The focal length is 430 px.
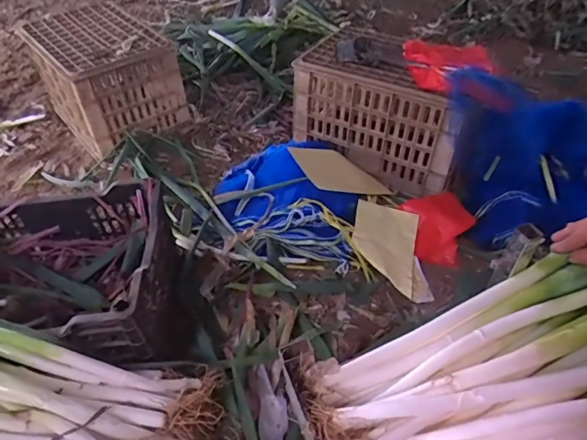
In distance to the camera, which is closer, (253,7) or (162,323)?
(162,323)

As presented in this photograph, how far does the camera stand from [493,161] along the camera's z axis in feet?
3.855

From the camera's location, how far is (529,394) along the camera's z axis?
48.7 cm

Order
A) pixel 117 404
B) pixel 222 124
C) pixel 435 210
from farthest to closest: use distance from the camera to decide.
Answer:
1. pixel 222 124
2. pixel 435 210
3. pixel 117 404

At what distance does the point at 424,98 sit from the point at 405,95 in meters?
0.048

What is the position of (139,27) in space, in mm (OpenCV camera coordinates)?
(-486, -610, 1358)

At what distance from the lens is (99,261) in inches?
38.76

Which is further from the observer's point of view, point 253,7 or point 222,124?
point 253,7

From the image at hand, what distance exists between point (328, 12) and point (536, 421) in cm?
231.8

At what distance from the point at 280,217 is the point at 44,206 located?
0.514 m

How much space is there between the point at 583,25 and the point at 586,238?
203.8cm

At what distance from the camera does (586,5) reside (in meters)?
2.145

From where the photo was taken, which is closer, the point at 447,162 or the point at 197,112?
the point at 447,162

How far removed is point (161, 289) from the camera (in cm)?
85.1

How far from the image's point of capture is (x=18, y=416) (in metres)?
0.603

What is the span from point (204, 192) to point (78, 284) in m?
0.451

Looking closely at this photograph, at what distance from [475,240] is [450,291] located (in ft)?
0.558

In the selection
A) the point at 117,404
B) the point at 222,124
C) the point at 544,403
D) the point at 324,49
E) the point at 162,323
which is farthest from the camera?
the point at 222,124

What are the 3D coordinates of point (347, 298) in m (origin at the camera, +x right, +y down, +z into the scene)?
(0.125, 0.182, 1.001)

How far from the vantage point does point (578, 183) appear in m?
1.129

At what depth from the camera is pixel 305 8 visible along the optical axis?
198.8 cm

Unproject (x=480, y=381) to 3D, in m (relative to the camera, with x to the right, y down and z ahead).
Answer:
(0.219, 0.190, 0.503)

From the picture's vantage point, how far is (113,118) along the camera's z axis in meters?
1.279
